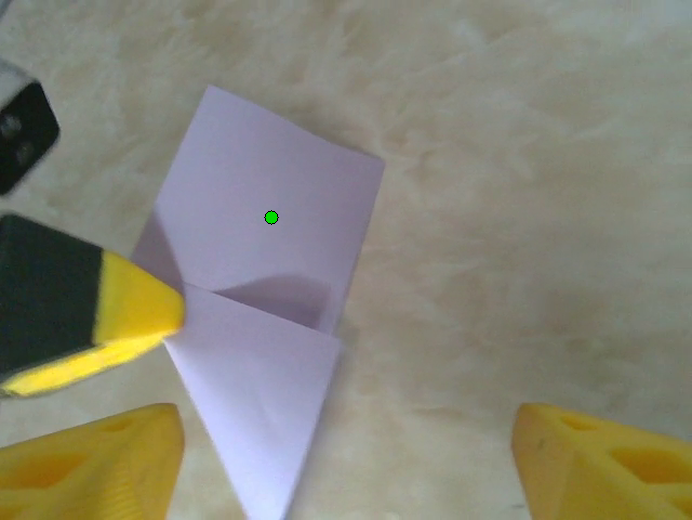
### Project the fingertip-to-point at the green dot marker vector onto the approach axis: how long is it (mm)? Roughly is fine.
136 millimetres.

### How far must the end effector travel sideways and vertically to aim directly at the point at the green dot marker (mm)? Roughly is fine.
Left: 38 millimetres, then up: 0 millimetres.

